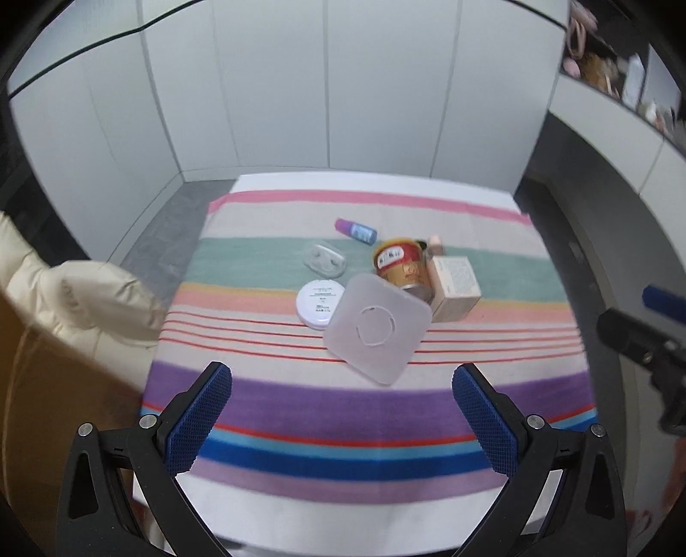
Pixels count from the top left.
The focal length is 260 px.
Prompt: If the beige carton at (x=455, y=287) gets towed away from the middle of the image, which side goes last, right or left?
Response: Left.

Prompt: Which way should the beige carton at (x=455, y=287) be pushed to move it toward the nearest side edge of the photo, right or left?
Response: Right.

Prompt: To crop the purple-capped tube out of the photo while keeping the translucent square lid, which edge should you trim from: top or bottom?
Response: Top.

